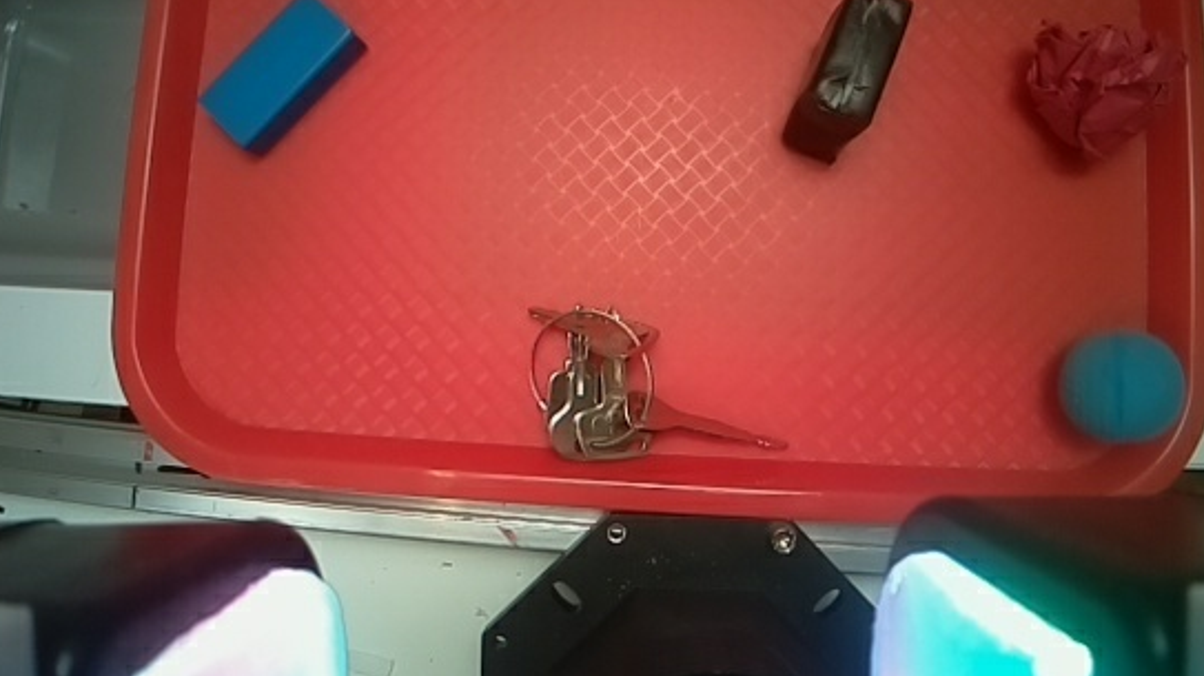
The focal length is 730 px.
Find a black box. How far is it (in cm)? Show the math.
Position in the image: (845, 72)
Endpoints: (818, 59), (883, 88)
Size in the image = √((883 − 818)² + (88 − 59)²) = 71 px
Real size ≈ 2.3 cm
Distance from the camera = focal length × real size / size in the image = 730 × 2.3 / 71 = 23.6 cm
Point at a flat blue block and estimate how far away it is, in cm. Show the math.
Position in the image: (280, 67)
Endpoints: (223, 132), (338, 18)
Size in the image = √((338 − 223)² + (132 − 18)²) = 162 px
Real size ≈ 6.3 cm
Distance from the camera = focal length × real size / size in the image = 730 × 6.3 / 162 = 28.4 cm
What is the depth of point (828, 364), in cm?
27.5
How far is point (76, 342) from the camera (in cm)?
29.2
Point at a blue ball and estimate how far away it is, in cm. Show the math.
Position in the image: (1123, 384)
Endpoints: (1060, 386), (1185, 386)
Size in the image = 1185 − 1060 = 125 px
Real size ≈ 4.3 cm
Distance from the camera = focal length × real size / size in the image = 730 × 4.3 / 125 = 25.1 cm
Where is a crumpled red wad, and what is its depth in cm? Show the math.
Position in the image: (1100, 91)
Endpoints: (1031, 49), (1152, 116)
Size in the image = √((1152 − 1031)² + (116 − 49)²) = 138 px
Real size ≈ 4.8 cm
Distance from the camera = focal length × real size / size in the image = 730 × 4.8 / 138 = 25.4 cm
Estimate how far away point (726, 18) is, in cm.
28.5
